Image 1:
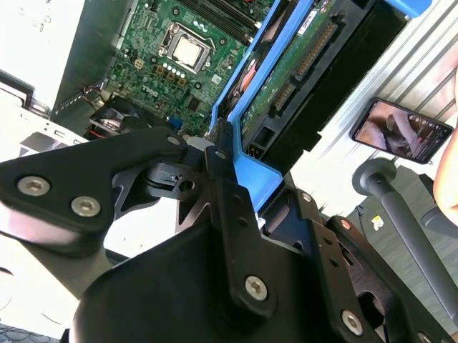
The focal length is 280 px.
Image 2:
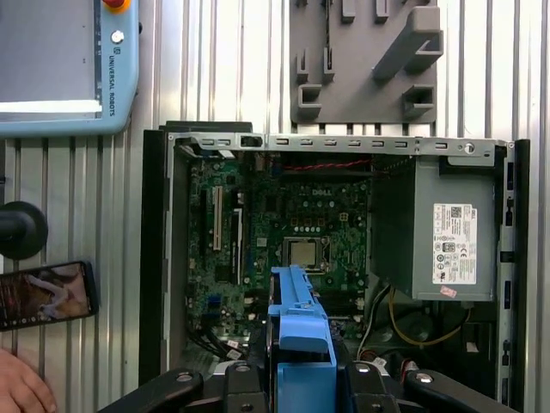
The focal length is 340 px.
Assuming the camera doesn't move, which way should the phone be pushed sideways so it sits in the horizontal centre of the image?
right
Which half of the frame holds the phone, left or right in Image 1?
right
